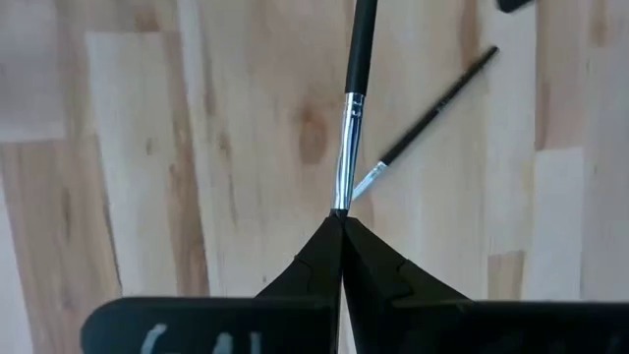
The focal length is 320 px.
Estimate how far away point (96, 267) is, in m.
0.162
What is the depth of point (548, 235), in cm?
22.6
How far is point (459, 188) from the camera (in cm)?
20.6
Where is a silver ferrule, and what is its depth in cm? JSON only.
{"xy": [355, 98], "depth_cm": 11.3}
